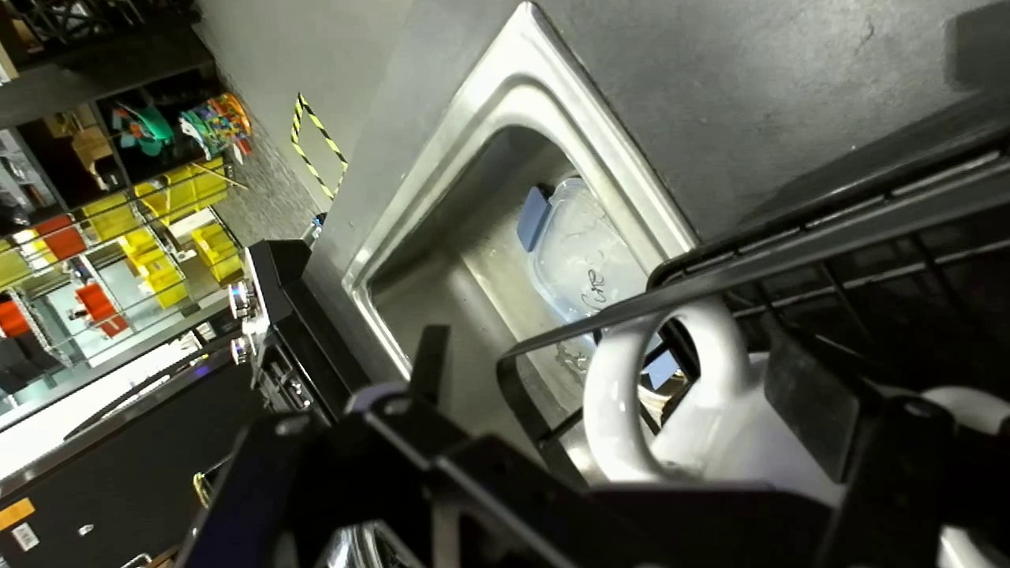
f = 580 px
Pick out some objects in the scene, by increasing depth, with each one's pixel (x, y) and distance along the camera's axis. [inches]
clear plastic container: [581, 266], 22.3 in
stainless steel sink: [447, 248], 28.7 in
green plastic object: [151, 118], 134.5 in
red storage bin: [64, 240], 154.3 in
yellow storage bin: [110, 217], 158.1 in
yellow storage bin: [190, 189], 167.5 in
yellow storage bin: [134, 243], 192.3 in
red storage bin: [100, 309], 195.9 in
yellow storage bin: [154, 266], 196.6 in
yellow storage bin: [215, 248], 202.0 in

